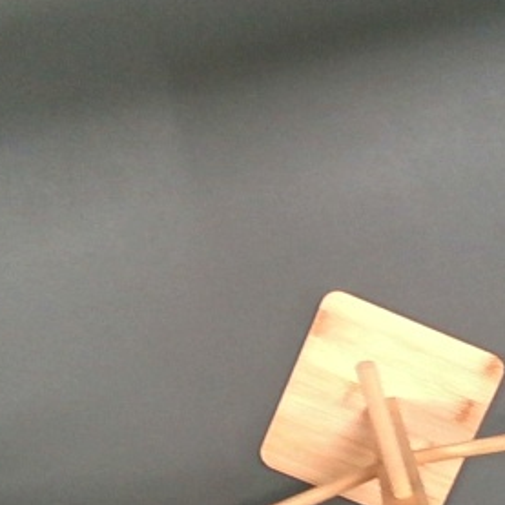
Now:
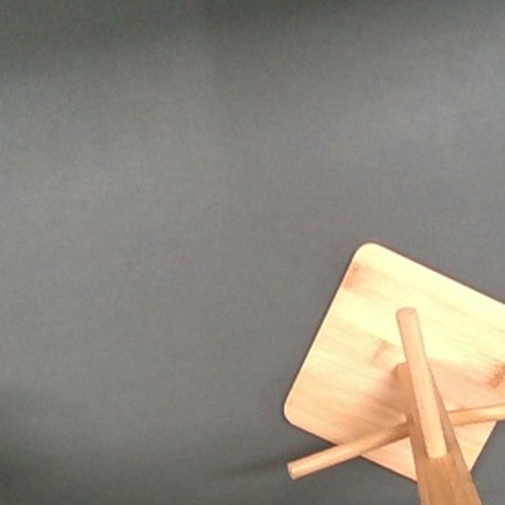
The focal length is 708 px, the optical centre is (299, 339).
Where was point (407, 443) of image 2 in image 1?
[377, 484]
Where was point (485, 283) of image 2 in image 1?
[447, 324]
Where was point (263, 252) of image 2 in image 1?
[234, 303]
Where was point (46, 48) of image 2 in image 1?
[19, 118]
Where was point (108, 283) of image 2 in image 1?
[86, 339]
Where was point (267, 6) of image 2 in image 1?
[228, 73]
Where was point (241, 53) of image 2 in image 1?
[206, 117]
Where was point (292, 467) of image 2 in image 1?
out of view
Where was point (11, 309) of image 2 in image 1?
out of view
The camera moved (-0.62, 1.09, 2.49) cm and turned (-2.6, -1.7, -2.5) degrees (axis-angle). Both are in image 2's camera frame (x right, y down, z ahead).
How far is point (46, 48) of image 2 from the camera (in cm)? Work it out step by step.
Same point in image 1: (19, 118)
Lens distortion: small
Without the rotation = (19, 118) rotated by (2.6, 1.7, 2.5) degrees = (49, 73)
Shift in y = 73 - 48 = 25 px
Pixels from centre = 73 - 339 = -266 px
Depth = (focal length * move down - pixels from centre * move ahead) / shift = (708 * 1.09 - (-266) * 2.49) / 25 = (771.72 - (-662.34)) / 25 = 1434.06 / 25 = 57.4 cm
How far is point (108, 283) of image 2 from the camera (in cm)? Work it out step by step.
Same point in image 1: (86, 339)
Lens distortion: small
Without the rotation = (86, 339) rotated by (2.6, 1.7, 2.5) degrees = (109, 298)
Shift in y = 298 - 283 = 15 px
Pixels from centre = 298 - 339 = -41 px
Depth = (focal length * move down - pixels from centre * move ahead) / shift = (708 * 1.09 - (-41) * 2.49) / 15 = (771.72 - (-102.09)) / 15 = 873.81 / 15 = 58.3 cm
